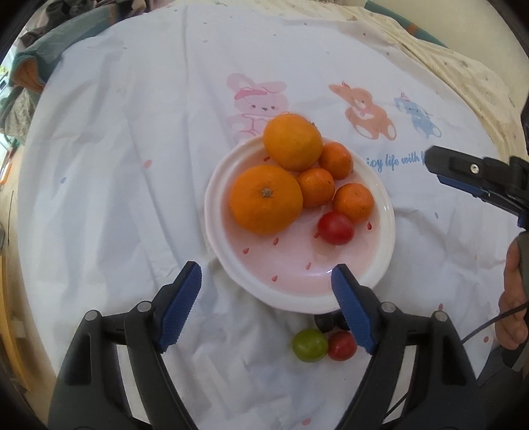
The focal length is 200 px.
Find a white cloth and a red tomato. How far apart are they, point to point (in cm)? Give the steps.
White cloth: pixel (131, 132), depth ≈ 20.0 cm
Red tomato: pixel (335, 227), depth ≈ 18.6 cm
Offset in the image plane ≈ 26.1 cm
Depth offset = 20.0 - 18.6 = 1.4 cm
Total distance = √(offset in the image plane² + depth offset²) = √(26.1² + 1.4²) = 26.1 cm
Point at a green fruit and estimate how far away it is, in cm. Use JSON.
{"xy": [309, 344], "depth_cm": 14.1}
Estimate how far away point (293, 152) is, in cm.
17.7
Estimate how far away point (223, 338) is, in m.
0.145
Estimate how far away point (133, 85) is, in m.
0.227
